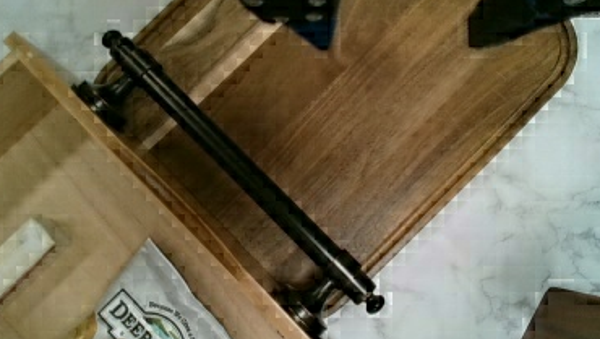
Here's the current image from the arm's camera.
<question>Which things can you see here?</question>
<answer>A light wooden drawer or box, a dark bar handle, a brown wooden board, a printed bag, a pale block-shaped object, a marbled surface, a dark brown object at the lower right corner and dark gripper parts.</answer>
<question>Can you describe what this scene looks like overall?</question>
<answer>A light wooden drawer or box with a dark bar handle on its front sits at the left, with a printed bag and a pale block-shaped object inside it. Beside it, a brown wooden board with rounded corners lies on a white and grey marbled surface. Dark gripper parts show at the top edge.</answer>
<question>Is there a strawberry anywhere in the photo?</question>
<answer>No, there is no strawberry in view.</answer>
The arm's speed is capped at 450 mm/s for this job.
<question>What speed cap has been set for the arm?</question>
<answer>450 mm/s</answer>
<question>From this vantage point, how far off is the spot at pixel (321, 219) in centimetres?</question>
<answer>44.5 centimetres.</answer>
